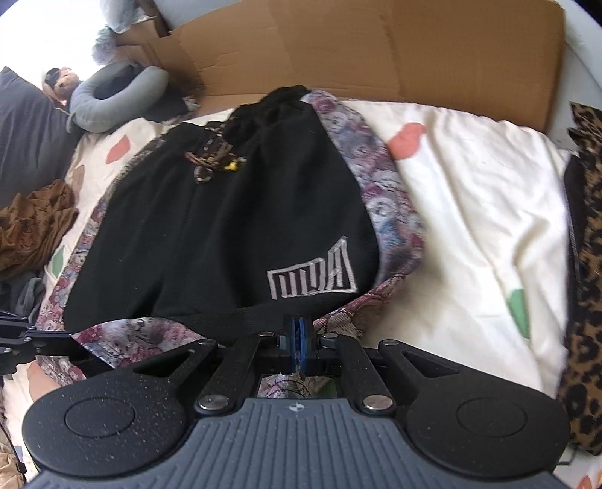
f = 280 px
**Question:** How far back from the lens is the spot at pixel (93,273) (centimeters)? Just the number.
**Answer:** 36.9

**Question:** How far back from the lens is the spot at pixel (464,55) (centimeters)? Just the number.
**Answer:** 24.1

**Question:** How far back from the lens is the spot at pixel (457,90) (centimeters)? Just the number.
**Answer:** 29.5

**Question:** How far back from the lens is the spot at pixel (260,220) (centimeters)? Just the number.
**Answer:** 29.8

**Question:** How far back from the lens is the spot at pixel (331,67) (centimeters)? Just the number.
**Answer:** 39.3

